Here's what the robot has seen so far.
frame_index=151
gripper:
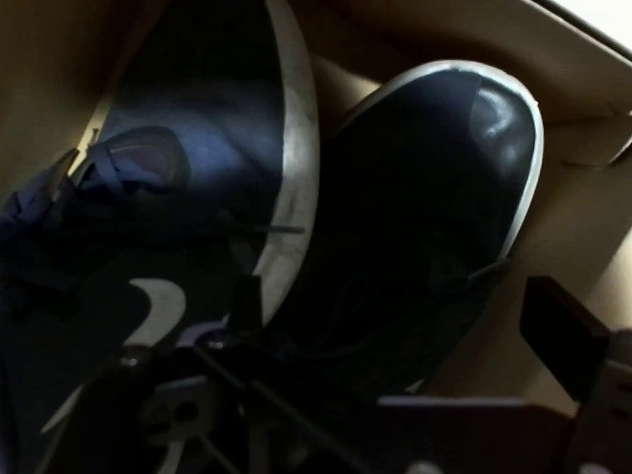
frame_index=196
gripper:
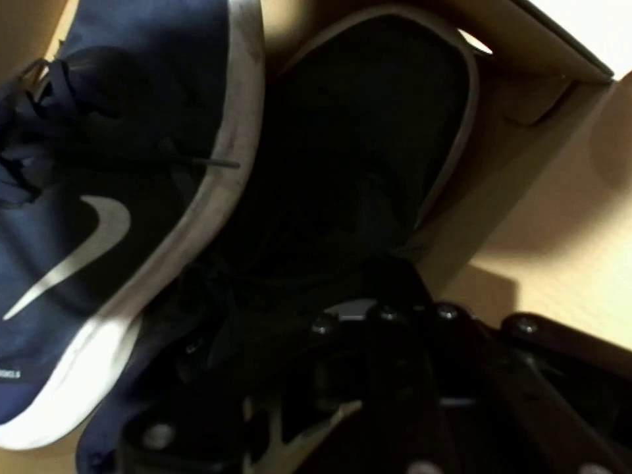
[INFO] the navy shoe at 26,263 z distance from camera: 20.5 cm
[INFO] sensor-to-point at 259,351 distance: 10.9 cm
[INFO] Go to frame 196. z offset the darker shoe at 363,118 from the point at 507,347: 12.0 cm
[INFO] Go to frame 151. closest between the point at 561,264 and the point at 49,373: The point at 49,373
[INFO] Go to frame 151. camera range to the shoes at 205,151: 20.5 cm
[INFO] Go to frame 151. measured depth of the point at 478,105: 20.7 cm
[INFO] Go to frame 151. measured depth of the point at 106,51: 23.7 cm
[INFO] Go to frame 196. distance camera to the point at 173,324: 23.1 cm
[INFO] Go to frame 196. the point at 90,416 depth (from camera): 25.7 cm
